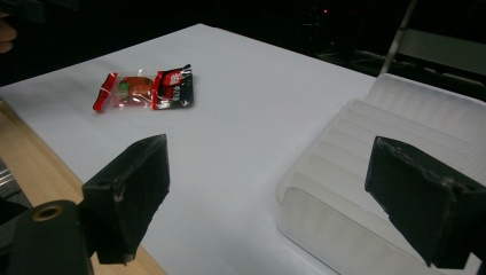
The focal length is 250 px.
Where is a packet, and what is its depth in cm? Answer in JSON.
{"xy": [157, 89], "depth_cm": 42.3}
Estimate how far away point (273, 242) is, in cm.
24.4
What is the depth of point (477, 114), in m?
0.264
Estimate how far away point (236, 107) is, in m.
0.417
